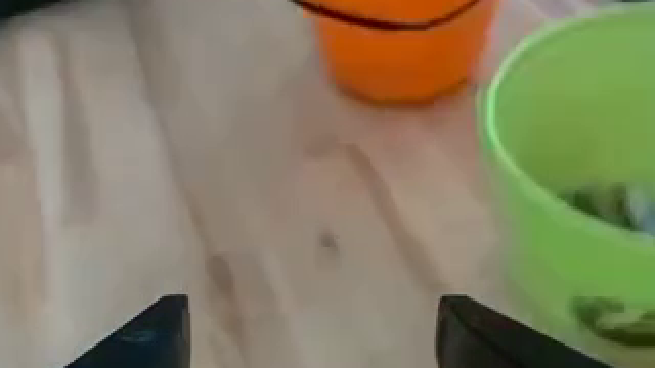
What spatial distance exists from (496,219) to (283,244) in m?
0.126

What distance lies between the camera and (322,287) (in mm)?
380

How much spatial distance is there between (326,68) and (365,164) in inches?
4.11

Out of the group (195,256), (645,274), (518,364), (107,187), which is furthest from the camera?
(107,187)

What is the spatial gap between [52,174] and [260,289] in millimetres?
196

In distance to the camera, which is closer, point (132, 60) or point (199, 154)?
point (199, 154)

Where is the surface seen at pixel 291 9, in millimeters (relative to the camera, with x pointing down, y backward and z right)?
(-147, -571, -32)

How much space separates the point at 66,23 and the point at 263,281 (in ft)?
1.188

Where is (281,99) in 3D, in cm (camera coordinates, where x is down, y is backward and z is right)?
(-6.2, -49.5, -3.5)

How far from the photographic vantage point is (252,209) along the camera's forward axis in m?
0.425

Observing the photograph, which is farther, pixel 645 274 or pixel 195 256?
pixel 195 256

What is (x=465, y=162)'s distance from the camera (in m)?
0.432

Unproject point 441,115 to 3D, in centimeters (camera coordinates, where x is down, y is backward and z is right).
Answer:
(-4.6, -46.3, 7.5)

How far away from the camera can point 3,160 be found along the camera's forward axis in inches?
19.19

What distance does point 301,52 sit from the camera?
1.733 ft

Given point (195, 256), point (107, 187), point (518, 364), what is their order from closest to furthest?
point (518, 364), point (195, 256), point (107, 187)

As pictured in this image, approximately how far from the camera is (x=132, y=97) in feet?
1.697

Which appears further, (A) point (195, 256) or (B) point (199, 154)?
(B) point (199, 154)

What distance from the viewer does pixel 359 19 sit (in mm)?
394

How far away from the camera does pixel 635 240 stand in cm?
24.3

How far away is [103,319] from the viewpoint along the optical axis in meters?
0.380

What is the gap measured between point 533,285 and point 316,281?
0.121 m

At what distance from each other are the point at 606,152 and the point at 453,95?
12.3cm
